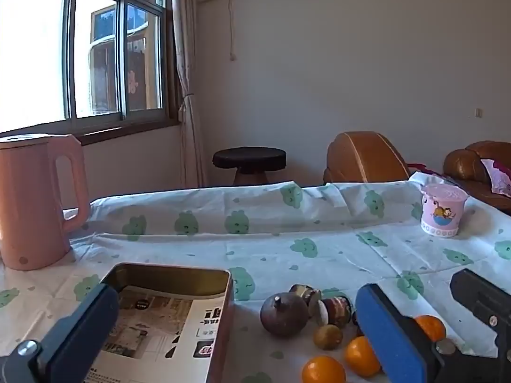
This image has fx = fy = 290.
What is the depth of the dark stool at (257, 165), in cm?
228.2
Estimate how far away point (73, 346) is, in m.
0.07
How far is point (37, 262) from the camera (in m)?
0.39
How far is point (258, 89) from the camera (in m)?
2.49
